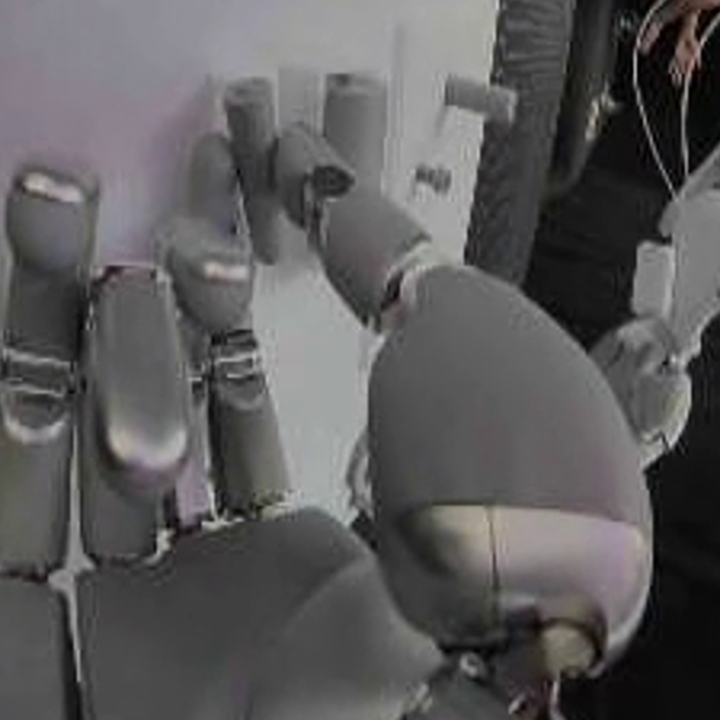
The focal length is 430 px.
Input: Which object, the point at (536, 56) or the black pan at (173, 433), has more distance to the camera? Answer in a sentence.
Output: I can't answer that: there isn't a black pan in the photo.
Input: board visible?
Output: yes
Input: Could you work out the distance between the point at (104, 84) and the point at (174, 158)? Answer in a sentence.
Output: The distance from the point at (104, 84) to the point at (174, 158) is 3.0 cm.
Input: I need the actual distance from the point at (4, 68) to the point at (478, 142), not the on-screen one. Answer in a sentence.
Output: The direct distance between the point at (4, 68) and the point at (478, 142) works out to 33.2 cm.
